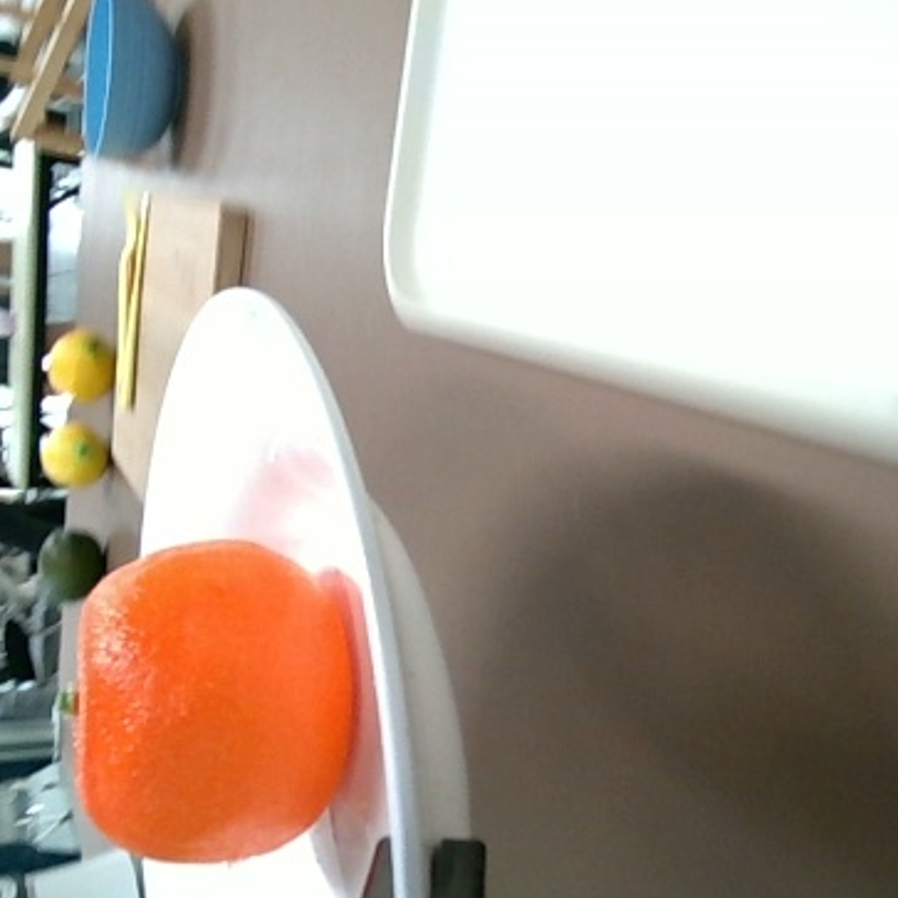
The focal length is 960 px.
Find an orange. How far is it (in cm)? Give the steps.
Location: (213, 726)
Edges: (215, 543), (215, 859)
Apparent span = 859 - 543 = 316 px
Actual span ≈ 6.8 cm
Depth = focal length · actual span / apparent span = 960 · 6.8 / 316 = 20.7 cm
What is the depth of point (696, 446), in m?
0.24
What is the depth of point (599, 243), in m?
0.27
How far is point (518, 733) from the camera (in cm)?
30.9
